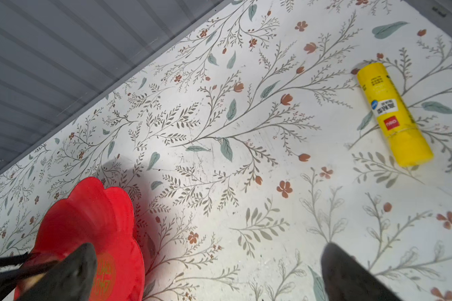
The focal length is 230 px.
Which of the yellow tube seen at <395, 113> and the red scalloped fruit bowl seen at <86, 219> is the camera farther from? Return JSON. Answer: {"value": "red scalloped fruit bowl"}
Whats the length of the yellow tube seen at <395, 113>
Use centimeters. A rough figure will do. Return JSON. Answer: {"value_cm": 10}
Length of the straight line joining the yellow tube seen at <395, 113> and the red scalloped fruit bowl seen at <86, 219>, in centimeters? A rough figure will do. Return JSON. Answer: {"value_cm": 43}
